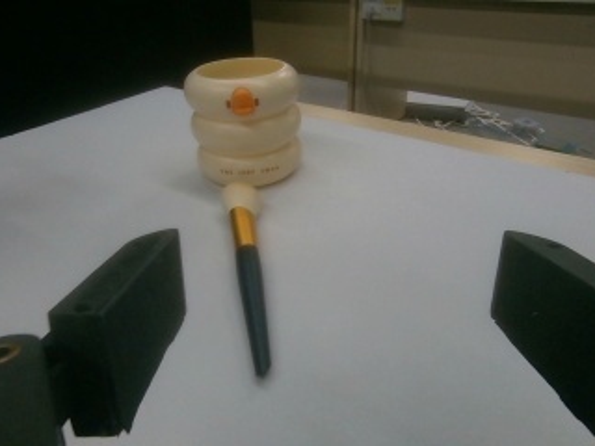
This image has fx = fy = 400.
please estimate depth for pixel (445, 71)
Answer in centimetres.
164.6 centimetres.
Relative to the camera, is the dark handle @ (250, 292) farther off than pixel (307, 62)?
Nope.
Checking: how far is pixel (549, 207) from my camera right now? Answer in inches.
13.1 inches.
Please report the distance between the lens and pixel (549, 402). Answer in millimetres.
194 millimetres.
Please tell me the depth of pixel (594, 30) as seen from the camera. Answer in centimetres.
116.0 centimetres.
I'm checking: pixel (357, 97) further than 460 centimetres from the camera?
Nope.
